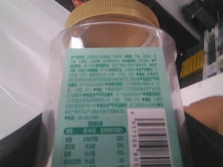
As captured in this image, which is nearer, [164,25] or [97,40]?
[97,40]

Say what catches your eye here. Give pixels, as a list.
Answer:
- yellow-lidded clear jar (111, 52)

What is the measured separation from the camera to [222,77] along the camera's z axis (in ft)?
1.943

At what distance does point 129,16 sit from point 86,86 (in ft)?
0.163

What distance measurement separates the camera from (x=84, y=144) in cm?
6.4

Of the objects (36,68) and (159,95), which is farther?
(36,68)

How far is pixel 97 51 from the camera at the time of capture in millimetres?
83

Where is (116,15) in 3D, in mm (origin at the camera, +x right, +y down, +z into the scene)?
(3, -34, 97)

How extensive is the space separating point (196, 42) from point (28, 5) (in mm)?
1919

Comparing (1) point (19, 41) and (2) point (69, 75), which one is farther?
(1) point (19, 41)

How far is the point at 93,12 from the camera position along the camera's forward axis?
0.098 metres

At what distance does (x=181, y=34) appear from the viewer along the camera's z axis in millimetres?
2065

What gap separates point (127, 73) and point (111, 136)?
0.028 metres

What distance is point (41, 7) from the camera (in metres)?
0.644

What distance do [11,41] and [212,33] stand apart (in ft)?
6.368

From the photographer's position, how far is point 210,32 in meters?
1.886

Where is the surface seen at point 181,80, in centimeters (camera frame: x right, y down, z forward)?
(74.0, 5.4, 182.4)

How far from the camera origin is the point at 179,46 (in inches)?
85.00
